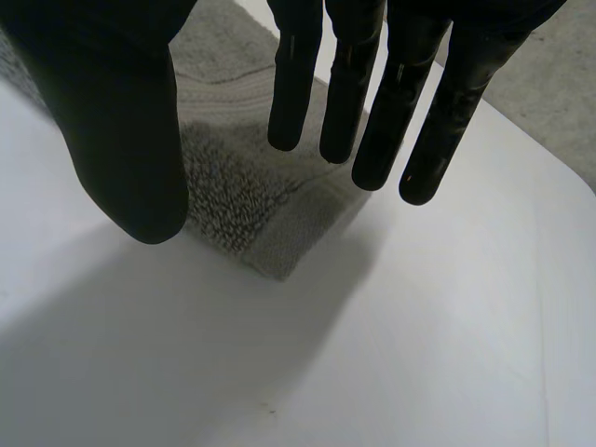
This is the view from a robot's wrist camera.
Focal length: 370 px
Query: Distance from camera to point (589, 183) minus distance to point (409, 399): what is it? Reply in plain English.
Result: 36 centimeters.
Query: hey which is further back, point (439, 213) or point (310, 369)
Reply in plain English.
Result: point (439, 213)
Query: Depth to point (487, 342), please. Reply in plain English.
Result: It's roughly 29 centimeters from the lens.
Query: Is the separation between point (522, 400) and the camera under 47 centimeters?
Result: yes
Query: From where this photo was taken, how far away is point (472, 405)? Reply in plain English.
Result: Close to 26 centimeters.
